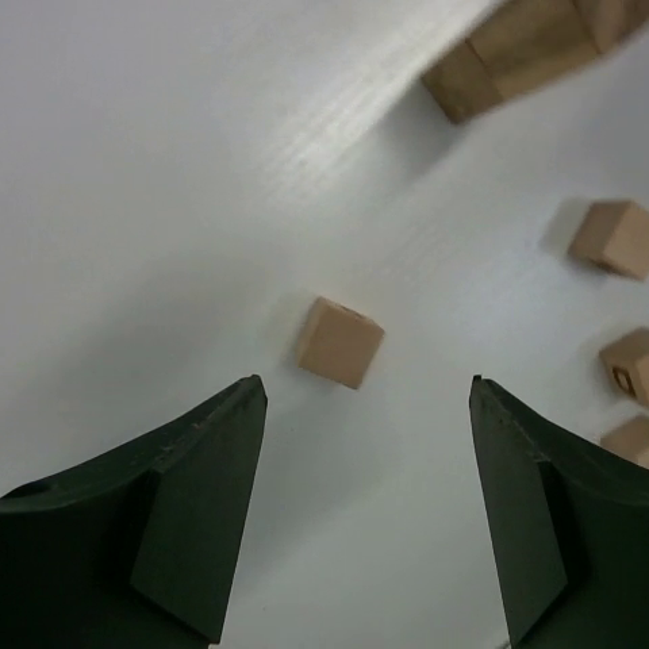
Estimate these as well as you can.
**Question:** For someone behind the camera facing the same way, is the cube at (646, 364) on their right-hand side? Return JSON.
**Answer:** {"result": "yes"}

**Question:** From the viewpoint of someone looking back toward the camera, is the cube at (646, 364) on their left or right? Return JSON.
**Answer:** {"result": "left"}

